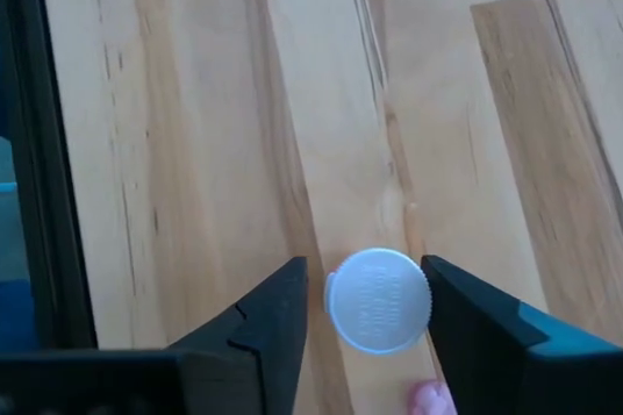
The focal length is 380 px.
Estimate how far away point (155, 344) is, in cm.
15.4
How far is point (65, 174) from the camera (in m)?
0.158
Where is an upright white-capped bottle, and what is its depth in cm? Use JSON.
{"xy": [378, 298], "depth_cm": 9.2}
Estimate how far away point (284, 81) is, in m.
0.164
